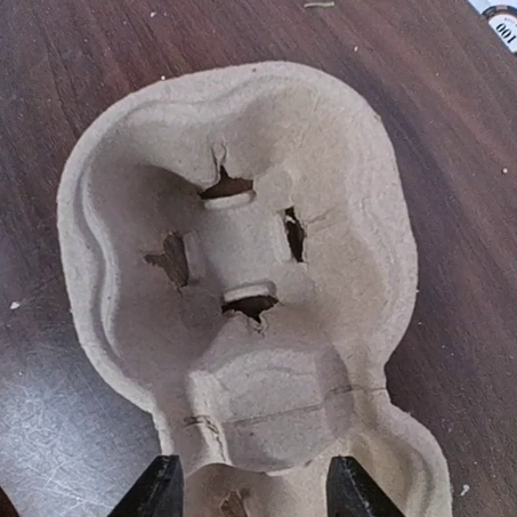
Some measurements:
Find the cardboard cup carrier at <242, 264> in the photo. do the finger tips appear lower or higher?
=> Lower.
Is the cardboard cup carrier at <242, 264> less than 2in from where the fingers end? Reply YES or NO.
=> NO.
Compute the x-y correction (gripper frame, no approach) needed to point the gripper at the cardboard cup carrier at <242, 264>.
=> Left: 0.2in, up: 1.1in.
